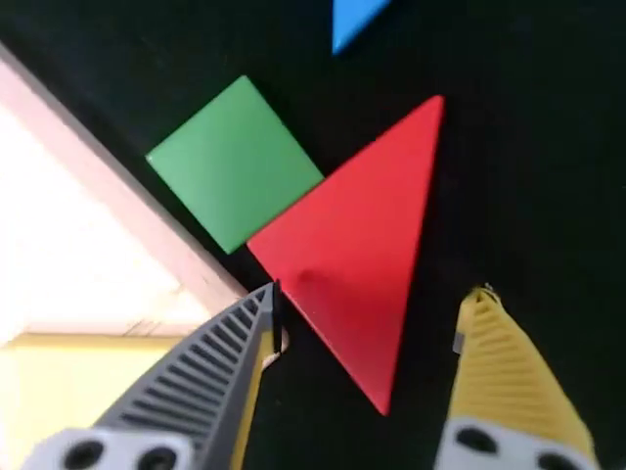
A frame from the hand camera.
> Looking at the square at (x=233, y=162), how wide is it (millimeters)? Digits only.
35
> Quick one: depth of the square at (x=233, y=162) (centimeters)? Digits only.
12.1
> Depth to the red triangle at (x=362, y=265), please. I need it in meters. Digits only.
0.128
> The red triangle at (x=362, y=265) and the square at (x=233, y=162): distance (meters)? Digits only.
0.047
